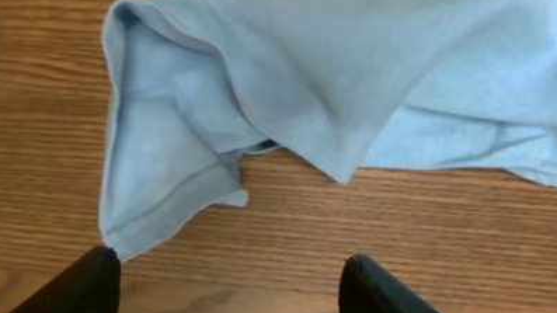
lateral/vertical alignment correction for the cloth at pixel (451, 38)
8.8 centimetres right; 1.8 centimetres up
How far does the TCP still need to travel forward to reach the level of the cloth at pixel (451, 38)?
10.5 centimetres
